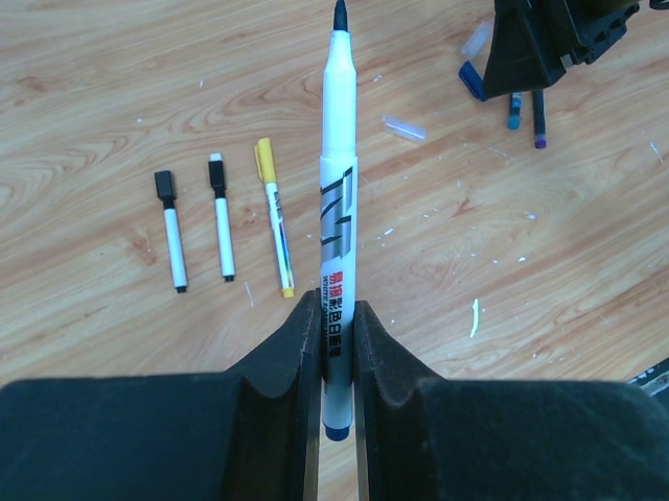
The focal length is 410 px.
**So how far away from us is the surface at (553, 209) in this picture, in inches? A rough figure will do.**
15 in

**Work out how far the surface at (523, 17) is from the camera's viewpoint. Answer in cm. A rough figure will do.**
27 cm

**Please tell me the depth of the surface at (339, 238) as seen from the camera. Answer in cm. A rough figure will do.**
11 cm

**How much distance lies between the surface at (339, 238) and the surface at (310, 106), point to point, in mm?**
301 mm

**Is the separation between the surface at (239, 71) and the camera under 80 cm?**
Yes

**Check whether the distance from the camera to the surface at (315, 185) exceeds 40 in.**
No

